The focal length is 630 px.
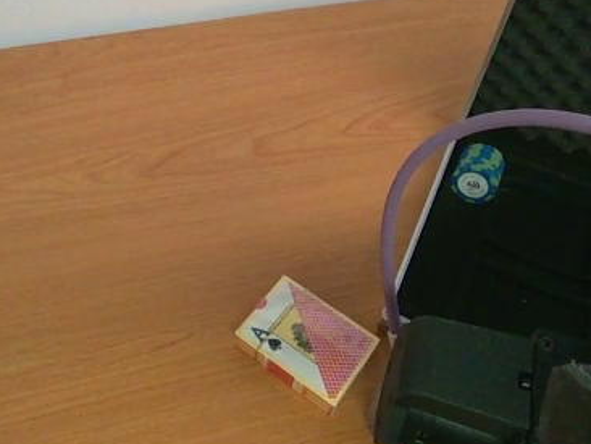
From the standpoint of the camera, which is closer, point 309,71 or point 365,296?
point 365,296

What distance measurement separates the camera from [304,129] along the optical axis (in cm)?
62.7

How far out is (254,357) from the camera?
0.493 m

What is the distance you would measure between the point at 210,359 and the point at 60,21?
0.414 m

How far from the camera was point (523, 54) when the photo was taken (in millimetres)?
488

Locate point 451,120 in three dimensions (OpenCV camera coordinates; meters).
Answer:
(0.157, -0.104, 0.649)

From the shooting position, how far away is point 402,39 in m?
0.713

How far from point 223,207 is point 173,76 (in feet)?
0.582

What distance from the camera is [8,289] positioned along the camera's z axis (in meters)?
0.506

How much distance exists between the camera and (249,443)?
45.9 centimetres

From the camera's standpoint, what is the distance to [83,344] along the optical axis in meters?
0.486

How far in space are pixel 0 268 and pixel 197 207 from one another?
0.573ft

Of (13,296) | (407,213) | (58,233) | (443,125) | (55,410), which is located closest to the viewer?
(55,410)

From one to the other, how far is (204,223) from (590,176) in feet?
1.126

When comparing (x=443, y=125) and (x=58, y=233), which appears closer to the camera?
(x=58, y=233)

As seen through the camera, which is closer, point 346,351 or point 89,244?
point 346,351

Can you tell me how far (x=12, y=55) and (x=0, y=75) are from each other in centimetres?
3.2

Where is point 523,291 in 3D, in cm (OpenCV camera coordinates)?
(18.5, 5.6, 53.2)

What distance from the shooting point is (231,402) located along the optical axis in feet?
1.551

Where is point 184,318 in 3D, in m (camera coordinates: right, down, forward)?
(-0.089, 0.077, 0.506)

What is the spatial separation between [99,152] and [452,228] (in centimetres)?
33.2

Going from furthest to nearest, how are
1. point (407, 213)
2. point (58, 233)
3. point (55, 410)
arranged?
point (407, 213)
point (58, 233)
point (55, 410)

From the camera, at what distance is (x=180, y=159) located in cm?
59.5
